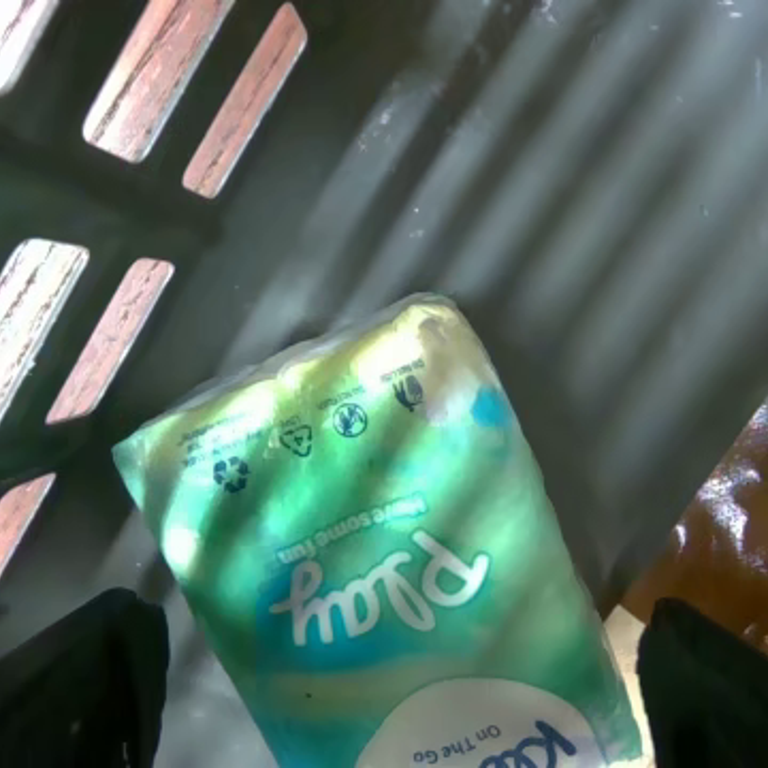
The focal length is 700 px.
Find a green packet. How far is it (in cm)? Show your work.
Location: (338, 489)
Endpoints: (221, 658), (551, 513)
Size in the image = √((551 − 221)² + (658 − 513)²) = 360 px
True size ≈ 5.0 cm
Depth = focal length × true size ÷ size in the image = 700 × 5.0 ÷ 360 = 9.7 cm
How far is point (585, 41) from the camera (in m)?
0.111
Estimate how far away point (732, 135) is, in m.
0.113
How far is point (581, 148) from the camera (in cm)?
11.3
